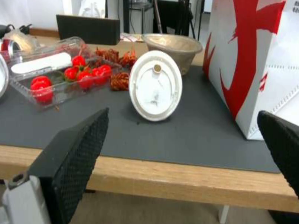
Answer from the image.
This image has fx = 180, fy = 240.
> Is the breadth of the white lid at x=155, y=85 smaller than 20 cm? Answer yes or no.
Yes
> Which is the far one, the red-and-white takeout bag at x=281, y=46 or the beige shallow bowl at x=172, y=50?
The beige shallow bowl
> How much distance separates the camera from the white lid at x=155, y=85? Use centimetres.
30.1 cm
